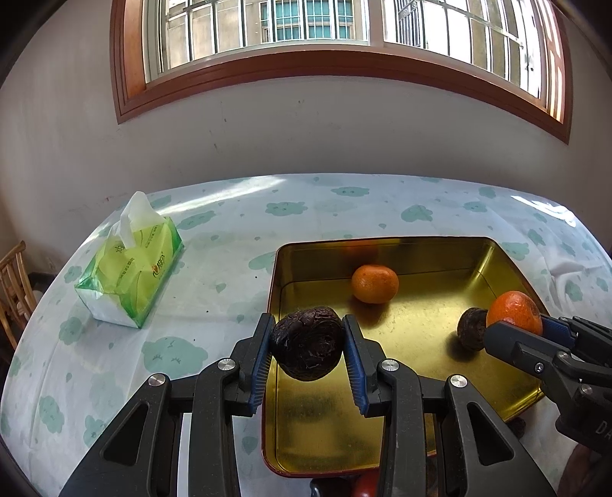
- Please report the distance between the lens and the spot at pixel 222,254. Report lengths in meters.
- The spot at pixel 222,254 sits about 0.279 m away.
- Give the depth of the spot at pixel 193,82 relative to the camera. Report lengths in meters.
- That's 0.410 m.
- Depth estimate for the spot at pixel 193,133, please. Report lengths in meters.
- It's roughly 0.509 m from the lens.
- How much distance separates the camera from the spot at pixel 123,175? Report lengths in meters.
- Estimated at 0.574 m.
- Need the farther of the spot at pixel 433,174 and the spot at pixel 185,429 from the camera.
- The spot at pixel 433,174 is farther.
- I'm checking: the spot at pixel 129,380 further than 0.1 m from the camera?
- yes
- What is the Euclidean distance between the spot at pixel 193,133 and the spot at pixel 222,254? Report lengths in meters.
- Looks like 0.448 m.
